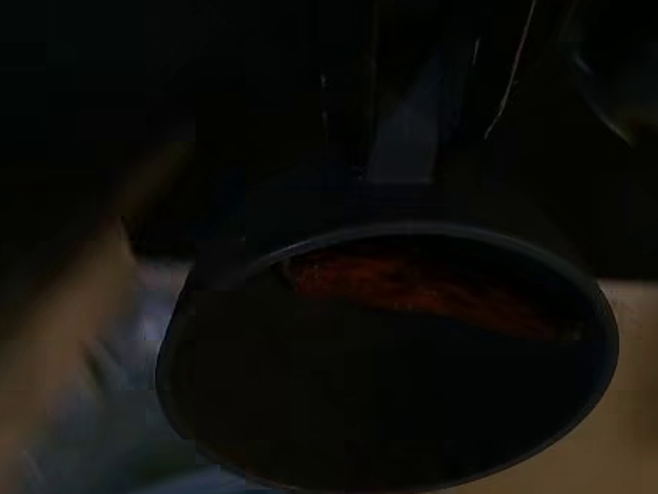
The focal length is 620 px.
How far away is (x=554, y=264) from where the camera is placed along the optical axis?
98mm

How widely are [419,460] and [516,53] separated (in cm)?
10.2

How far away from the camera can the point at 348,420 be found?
0.161m

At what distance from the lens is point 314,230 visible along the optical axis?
94 mm

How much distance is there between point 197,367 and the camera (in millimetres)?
137

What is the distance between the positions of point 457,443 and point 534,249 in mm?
69

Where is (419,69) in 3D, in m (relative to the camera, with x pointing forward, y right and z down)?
(0.087, 0.013, -0.025)

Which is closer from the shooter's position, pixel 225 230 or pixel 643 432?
pixel 225 230

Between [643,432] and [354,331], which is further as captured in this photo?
[643,432]

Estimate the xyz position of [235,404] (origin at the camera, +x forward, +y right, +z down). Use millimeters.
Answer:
(147, -22, 37)

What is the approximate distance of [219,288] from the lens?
104 millimetres

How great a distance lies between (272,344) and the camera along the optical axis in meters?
0.163

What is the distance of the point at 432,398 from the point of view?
0.517 ft

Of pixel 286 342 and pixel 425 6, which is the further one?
pixel 286 342

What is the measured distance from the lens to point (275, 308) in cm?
16.4

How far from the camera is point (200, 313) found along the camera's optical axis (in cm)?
11.9

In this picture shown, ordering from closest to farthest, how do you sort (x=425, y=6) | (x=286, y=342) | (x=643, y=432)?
(x=425, y=6) < (x=286, y=342) < (x=643, y=432)

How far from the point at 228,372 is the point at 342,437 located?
0.112 ft

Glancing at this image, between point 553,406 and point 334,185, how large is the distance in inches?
2.71

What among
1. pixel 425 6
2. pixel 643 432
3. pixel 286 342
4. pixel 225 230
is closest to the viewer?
pixel 425 6

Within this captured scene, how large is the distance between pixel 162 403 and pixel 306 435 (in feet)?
0.147

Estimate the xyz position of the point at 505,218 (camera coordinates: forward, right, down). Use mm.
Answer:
(98, 28, -5)
